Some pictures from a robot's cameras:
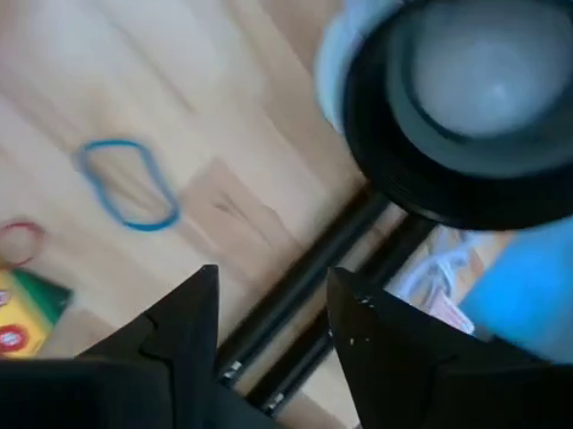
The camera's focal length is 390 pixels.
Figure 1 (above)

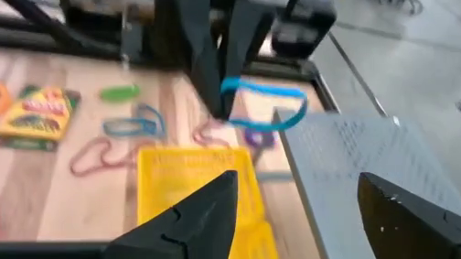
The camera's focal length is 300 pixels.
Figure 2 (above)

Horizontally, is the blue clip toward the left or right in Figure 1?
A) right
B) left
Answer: B) left
